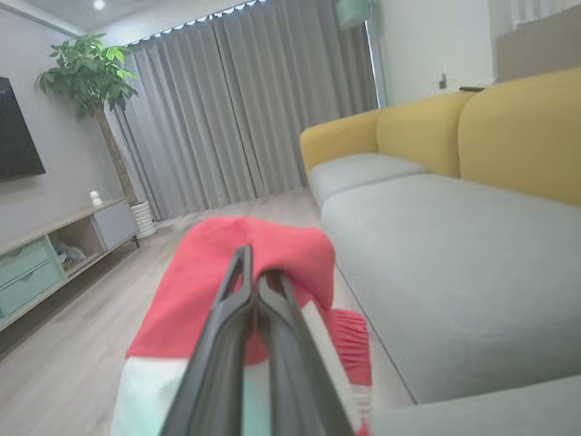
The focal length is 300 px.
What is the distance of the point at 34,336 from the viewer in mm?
1426

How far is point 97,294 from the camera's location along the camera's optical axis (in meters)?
1.81

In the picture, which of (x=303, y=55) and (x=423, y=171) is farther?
(x=303, y=55)

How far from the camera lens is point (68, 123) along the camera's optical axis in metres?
2.51

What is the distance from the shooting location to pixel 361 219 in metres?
1.08

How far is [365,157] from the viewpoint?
2326 mm

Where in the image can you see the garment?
(203, 278)

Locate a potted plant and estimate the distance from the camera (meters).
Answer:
(89,72), 2.355 meters

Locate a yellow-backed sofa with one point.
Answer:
(501, 133)

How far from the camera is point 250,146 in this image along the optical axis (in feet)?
11.47

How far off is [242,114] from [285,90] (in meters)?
0.54

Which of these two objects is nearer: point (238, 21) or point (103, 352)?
point (103, 352)

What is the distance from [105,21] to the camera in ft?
9.74

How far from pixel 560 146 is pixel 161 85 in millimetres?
3511

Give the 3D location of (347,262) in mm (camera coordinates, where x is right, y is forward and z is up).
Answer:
(196, 1070, -158)

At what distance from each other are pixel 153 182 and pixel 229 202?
3.239 feet

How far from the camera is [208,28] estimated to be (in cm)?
317.2

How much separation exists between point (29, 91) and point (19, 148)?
0.65 meters

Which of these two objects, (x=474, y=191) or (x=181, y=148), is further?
(x=181, y=148)

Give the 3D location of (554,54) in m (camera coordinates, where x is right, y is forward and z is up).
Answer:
(1.040, 1.264, 0.647)
